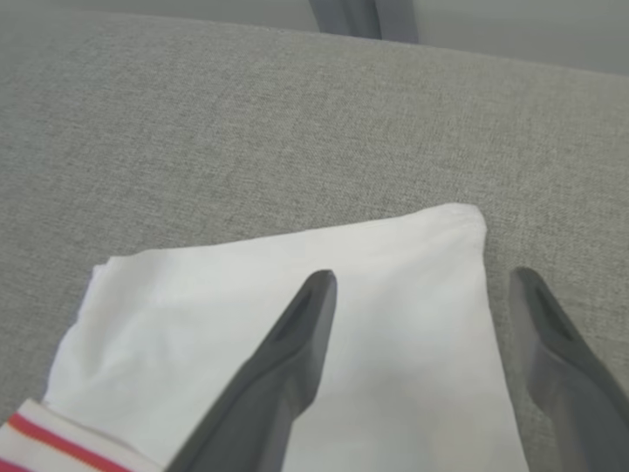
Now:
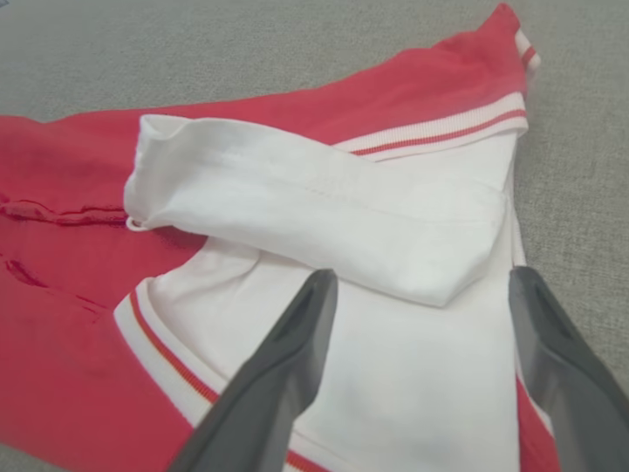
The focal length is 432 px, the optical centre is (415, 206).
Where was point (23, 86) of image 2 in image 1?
out of view
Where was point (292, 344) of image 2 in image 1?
on the gripper
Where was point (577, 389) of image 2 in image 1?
on the gripper
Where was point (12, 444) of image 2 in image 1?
out of view
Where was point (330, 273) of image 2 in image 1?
on the gripper
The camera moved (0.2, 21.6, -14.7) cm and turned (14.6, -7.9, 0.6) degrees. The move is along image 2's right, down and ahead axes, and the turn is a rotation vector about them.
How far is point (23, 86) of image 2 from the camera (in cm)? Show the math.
Same point in image 1: out of view, so can't triangulate
Depth by eye ≈ 31.7 cm
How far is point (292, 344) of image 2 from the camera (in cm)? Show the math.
Same point in image 1: it moves with the camera, so can't triangulate
Depth by eye ≈ 7.9 cm
